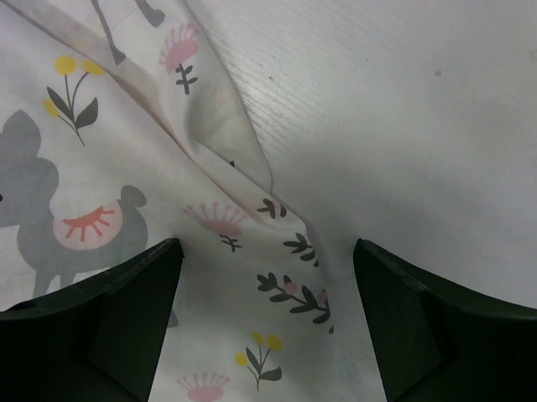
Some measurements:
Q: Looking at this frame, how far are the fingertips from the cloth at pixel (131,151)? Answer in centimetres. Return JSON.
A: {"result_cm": 7.1}
